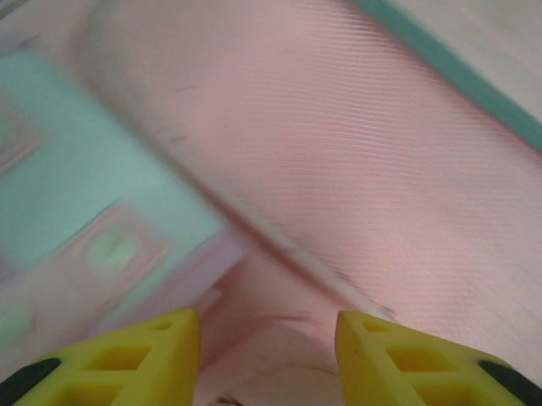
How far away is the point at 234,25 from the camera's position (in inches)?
4.84

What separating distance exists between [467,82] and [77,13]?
0.494 feet

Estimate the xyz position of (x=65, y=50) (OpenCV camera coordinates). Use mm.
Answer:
(-76, -59, 125)

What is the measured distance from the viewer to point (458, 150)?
124mm

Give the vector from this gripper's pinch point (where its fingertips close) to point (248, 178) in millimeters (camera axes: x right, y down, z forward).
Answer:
(-7, -44, 28)

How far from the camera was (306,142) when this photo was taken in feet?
0.41

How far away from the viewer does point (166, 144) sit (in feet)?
0.40

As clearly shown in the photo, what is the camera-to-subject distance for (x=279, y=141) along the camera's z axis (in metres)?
0.12

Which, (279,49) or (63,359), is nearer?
(63,359)

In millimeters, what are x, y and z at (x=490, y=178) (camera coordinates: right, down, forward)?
(84, -10, 123)

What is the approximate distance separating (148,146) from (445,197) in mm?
111

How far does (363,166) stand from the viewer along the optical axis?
0.403 feet

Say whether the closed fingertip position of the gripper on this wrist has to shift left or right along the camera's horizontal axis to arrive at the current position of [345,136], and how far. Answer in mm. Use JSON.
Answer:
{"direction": "right", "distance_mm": 29}

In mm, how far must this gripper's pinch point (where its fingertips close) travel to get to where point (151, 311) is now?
41

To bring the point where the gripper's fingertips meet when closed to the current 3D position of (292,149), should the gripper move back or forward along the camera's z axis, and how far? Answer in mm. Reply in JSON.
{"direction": "forward", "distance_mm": 30}

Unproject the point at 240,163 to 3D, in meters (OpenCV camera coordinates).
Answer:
(-0.009, -0.016, 0.123)

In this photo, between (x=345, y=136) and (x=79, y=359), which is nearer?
(x=79, y=359)

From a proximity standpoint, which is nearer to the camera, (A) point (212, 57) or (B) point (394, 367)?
(B) point (394, 367)

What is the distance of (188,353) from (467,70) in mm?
135

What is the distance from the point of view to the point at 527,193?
12.2 cm

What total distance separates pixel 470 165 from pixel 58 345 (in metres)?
0.16

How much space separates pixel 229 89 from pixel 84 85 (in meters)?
0.05

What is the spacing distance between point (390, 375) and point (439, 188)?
84mm

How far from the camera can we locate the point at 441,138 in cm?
12.4

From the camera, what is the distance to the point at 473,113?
0.12 metres
